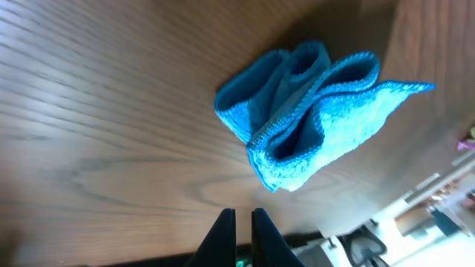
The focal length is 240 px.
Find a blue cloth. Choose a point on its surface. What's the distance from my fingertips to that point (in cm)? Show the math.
Where the fingertips would meet: pixel (237, 219), depth: about 9.5 cm
Blue cloth: pixel (304, 107), depth: about 13.5 cm
Forward = object depth - fingertip depth = 13.5 - 9.5 = 4.0 cm
Right of the fingertips: about 3.7 cm
Down from the fingertips: about -4.9 cm
Straight-line distance = sqrt(forward^2 + right^2 + down^2) = sqrt(4.0^2 + 3.7^2 + (-4.9)^2) = 7.3 cm
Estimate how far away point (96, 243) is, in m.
0.24
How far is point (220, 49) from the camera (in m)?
0.14
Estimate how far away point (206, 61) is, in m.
0.14
